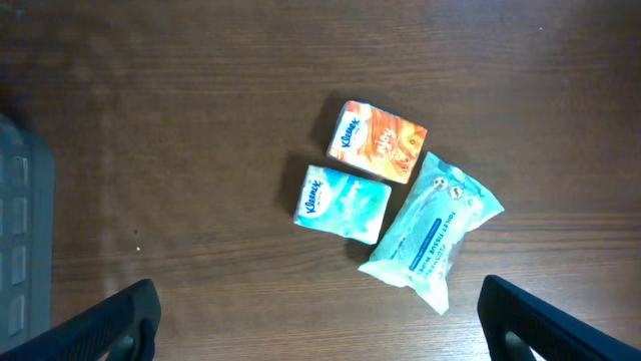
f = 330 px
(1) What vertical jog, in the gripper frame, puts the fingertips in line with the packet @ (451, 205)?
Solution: 0.065m down
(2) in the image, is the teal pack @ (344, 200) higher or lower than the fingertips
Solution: Higher
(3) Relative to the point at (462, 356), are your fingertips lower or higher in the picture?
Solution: Higher
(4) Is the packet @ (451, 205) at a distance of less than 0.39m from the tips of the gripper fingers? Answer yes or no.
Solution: Yes
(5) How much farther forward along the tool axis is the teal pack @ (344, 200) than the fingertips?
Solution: ~0.168m
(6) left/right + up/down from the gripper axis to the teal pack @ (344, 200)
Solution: 0.019m to the right and 0.062m down
